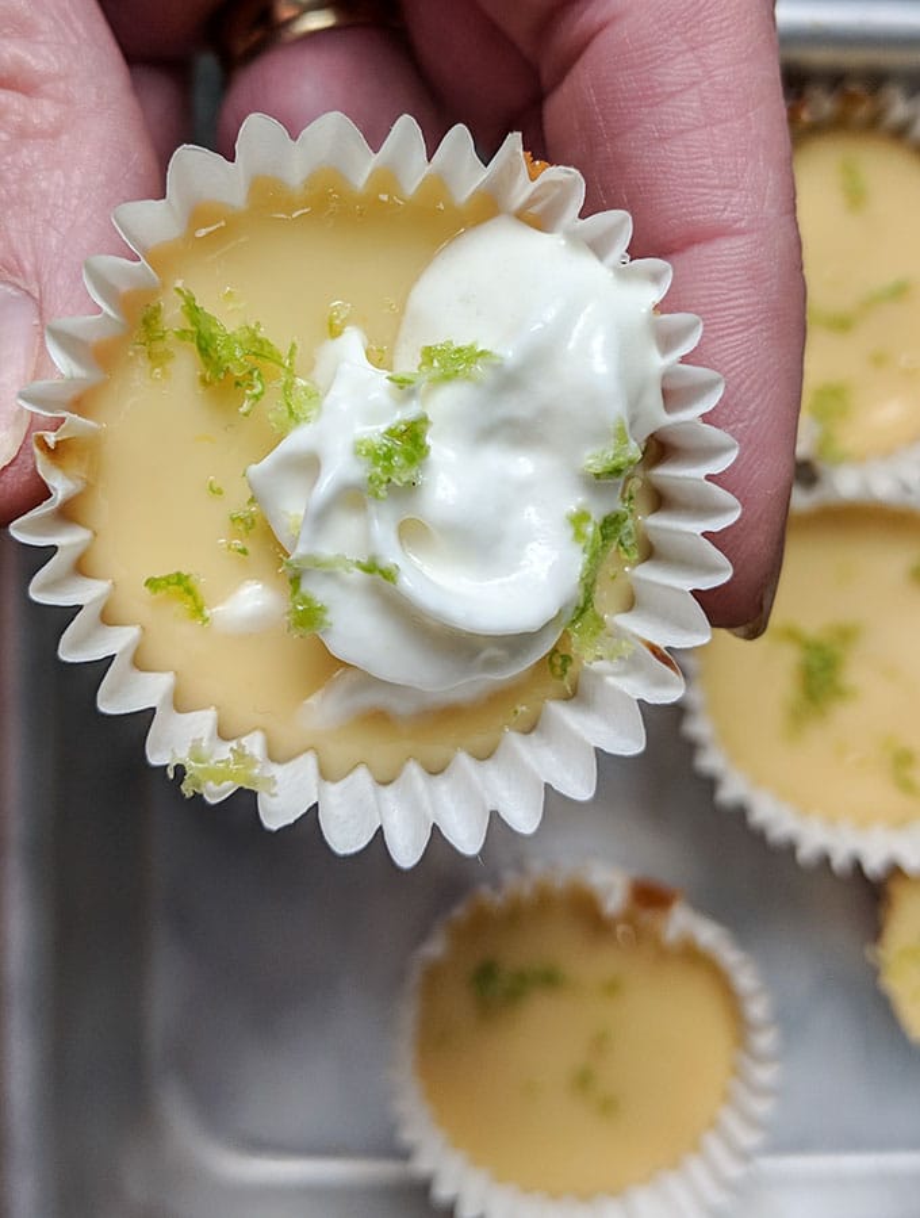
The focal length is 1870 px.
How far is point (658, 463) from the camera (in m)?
0.171
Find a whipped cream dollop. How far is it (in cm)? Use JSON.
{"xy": [475, 475], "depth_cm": 15.3}
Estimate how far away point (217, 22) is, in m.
0.240
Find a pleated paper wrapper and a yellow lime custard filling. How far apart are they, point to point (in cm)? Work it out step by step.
Pleated paper wrapper: at (652, 579), depth ≈ 17.0 cm
Yellow lime custard filling: at (240, 414), depth ≈ 16.4 cm
Offset in the image plane ≈ 3.9 cm
Depth offset = 17.0 − 16.4 = 0.6 cm
Straight-line distance = √(offset in the image plane² + depth offset²) = √(3.9² + 0.6²) = 3.9 cm
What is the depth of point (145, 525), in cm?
16.3
